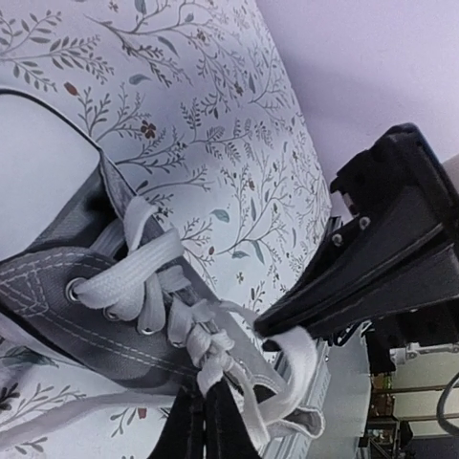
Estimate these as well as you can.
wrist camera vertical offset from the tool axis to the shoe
43 mm up.
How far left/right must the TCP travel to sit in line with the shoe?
51 mm to the left.
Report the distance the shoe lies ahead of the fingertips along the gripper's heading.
20 mm.
